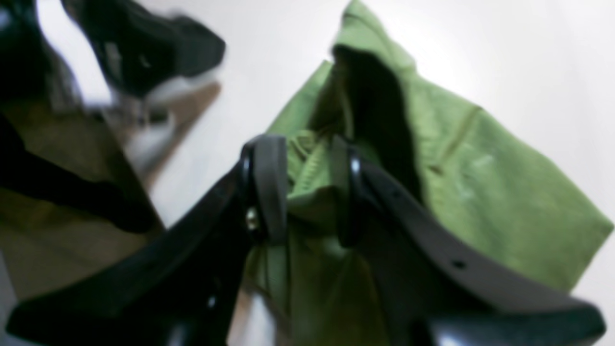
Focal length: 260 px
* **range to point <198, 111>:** 21.2 cm.
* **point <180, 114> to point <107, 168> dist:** 103.8 cm.
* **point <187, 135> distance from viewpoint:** 21.0 cm.
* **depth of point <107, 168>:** 100.6 cm.
